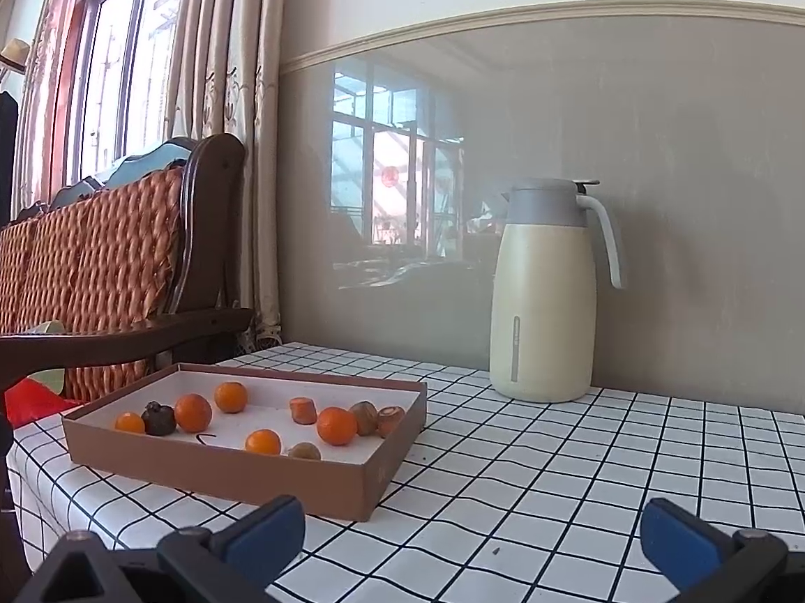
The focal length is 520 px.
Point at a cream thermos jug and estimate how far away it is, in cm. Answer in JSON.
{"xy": [543, 309], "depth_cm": 60.5}
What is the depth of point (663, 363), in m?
0.693
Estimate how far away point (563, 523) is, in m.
0.373
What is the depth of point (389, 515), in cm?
37.9
